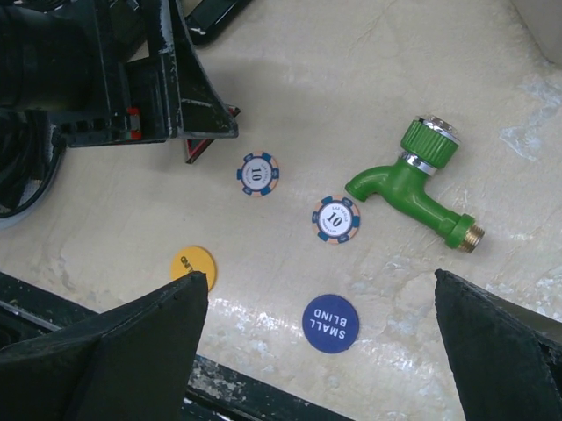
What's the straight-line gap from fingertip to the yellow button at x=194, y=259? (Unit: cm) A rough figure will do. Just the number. 23
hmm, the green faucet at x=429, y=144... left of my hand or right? right
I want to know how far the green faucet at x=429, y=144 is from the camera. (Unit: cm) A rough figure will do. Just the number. 27
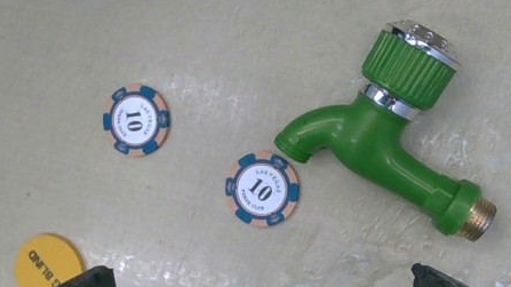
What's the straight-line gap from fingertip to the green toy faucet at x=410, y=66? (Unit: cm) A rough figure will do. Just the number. 12
